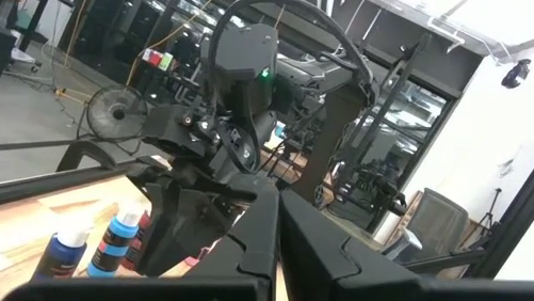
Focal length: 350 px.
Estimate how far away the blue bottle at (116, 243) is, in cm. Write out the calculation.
Real size ≈ 3.0 cm
Endpoints: (104, 237), (127, 249)
Size in pixels = √((127 − 104)² + (249 − 237)²) = 26 px
Distance from the camera = focal length × real size ÷ size in pixels = 350 × 3.0 ÷ 26 = 40.4 cm
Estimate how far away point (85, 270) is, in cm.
41.8
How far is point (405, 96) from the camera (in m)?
3.631
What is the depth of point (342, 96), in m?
0.611
